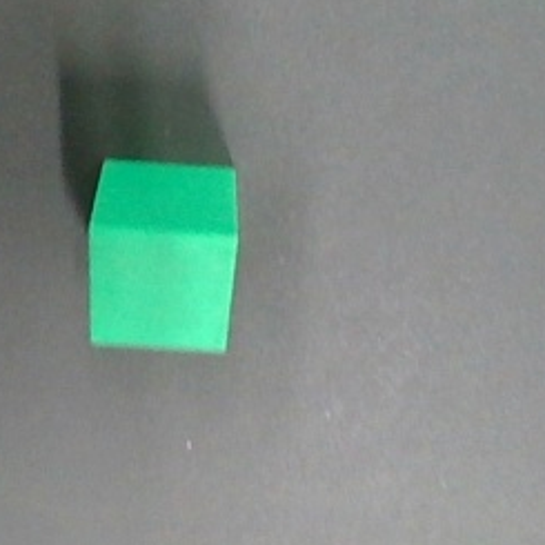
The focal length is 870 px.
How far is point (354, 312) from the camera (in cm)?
25.2
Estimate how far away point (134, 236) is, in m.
0.201
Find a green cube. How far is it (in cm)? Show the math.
Position in the image: (165, 216)
Edges: (157, 347), (168, 163)
Span in pixels = √((168 − 157)² + (347 − 163)²) = 184 px
Physical span ≈ 4.7 cm
Distance = focal length × physical span / span in pixels = 870 × 4.7 / 184 = 22.2 cm
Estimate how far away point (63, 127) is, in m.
0.219
